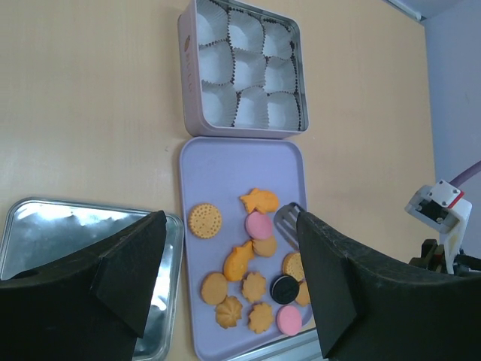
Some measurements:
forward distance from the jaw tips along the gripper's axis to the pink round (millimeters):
152
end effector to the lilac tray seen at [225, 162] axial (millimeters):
222
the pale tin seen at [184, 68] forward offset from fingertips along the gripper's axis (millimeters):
297
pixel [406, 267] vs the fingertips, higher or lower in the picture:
lower
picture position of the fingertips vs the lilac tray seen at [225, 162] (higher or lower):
lower
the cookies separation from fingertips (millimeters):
286
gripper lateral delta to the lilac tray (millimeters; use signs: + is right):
-18
